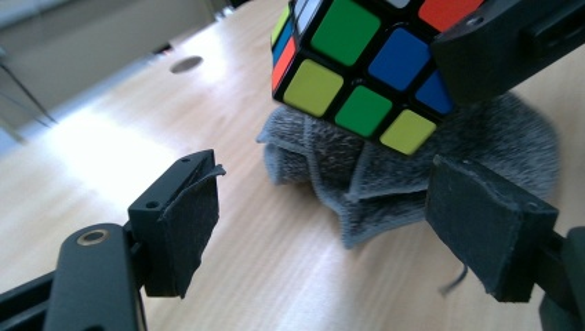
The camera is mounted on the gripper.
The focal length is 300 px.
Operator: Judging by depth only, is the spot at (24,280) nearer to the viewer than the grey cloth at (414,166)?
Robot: nope
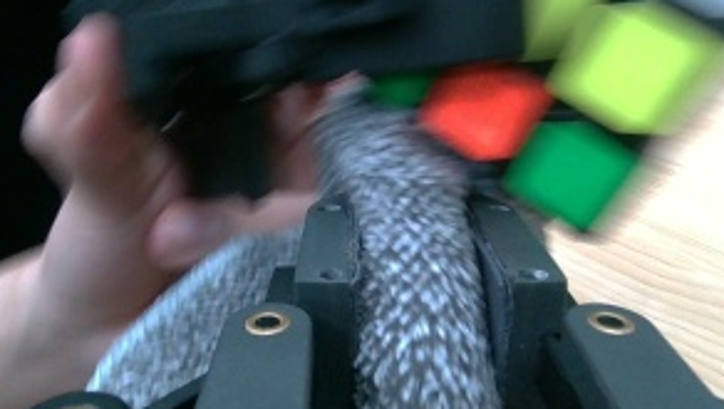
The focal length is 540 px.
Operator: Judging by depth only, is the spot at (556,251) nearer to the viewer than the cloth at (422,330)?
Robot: nope
